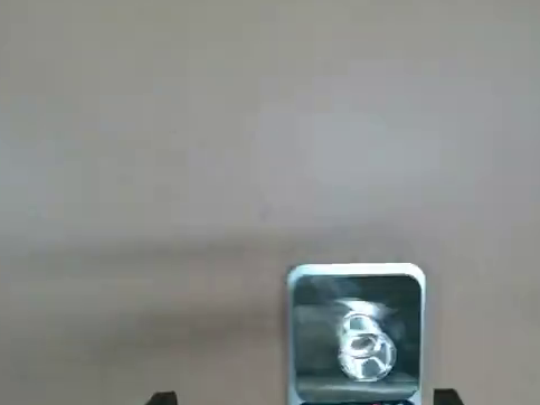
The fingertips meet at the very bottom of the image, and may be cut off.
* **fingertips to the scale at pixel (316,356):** 324 millimeters
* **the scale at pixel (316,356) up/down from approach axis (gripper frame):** 108 millimeters down
